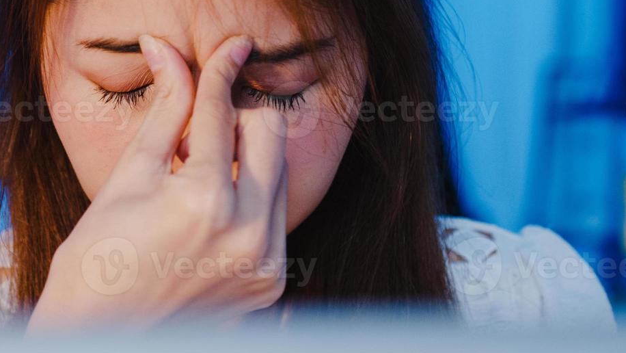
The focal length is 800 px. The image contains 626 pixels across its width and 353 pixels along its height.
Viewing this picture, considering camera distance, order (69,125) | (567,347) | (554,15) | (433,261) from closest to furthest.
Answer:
(567,347), (69,125), (433,261), (554,15)

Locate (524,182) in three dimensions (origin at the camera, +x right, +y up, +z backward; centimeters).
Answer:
(81, -2, -316)

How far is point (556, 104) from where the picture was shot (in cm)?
314

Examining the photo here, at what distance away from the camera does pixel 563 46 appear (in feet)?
10.1

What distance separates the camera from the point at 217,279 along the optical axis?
70 centimetres

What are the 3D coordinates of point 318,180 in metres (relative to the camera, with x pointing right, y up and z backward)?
(0.00, 0.00, -0.83)

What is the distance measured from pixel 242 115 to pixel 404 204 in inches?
15.8

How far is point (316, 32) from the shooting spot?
0.77 metres

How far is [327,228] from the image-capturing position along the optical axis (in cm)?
106

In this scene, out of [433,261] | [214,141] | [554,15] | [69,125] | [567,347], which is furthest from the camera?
[554,15]

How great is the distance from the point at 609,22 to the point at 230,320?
2741 mm

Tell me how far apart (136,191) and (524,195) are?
2.66 meters

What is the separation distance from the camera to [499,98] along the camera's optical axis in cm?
310

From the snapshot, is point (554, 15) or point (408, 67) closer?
point (408, 67)

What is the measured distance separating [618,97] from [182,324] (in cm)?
278

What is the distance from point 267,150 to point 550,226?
254 cm

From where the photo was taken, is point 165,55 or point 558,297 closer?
point 165,55

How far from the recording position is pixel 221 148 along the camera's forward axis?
2.27 feet

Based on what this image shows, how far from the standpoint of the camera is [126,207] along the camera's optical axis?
66cm

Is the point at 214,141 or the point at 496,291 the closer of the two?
the point at 214,141

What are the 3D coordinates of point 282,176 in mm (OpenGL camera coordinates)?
(-29, 0, -757)

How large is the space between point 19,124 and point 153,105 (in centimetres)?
38

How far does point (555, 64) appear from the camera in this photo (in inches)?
121
